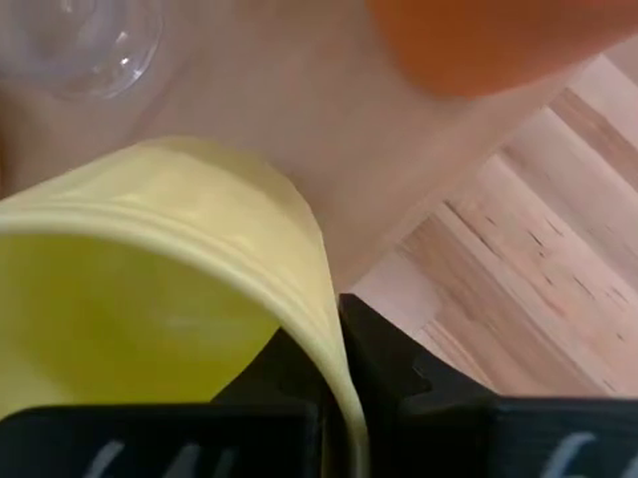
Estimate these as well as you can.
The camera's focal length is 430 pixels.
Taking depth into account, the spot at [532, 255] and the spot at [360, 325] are 9.8 in apart.
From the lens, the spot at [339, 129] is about 6.3 in away.
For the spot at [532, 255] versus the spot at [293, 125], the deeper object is the spot at [532, 255].
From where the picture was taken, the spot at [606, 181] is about 11.3 in away.
